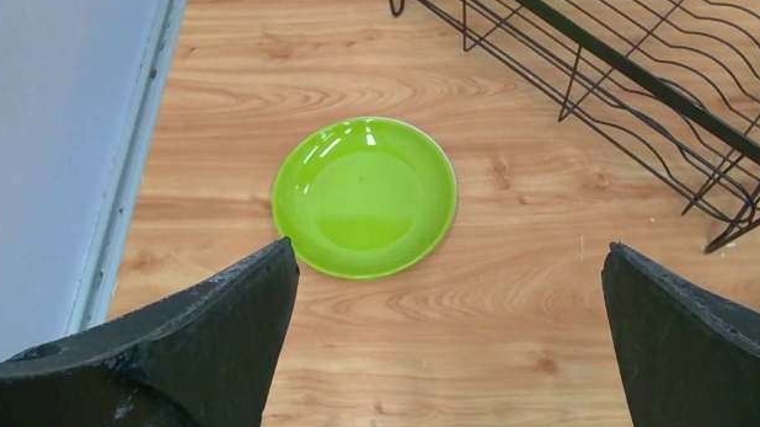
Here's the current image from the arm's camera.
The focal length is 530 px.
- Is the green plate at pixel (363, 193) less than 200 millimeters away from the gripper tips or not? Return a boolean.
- False
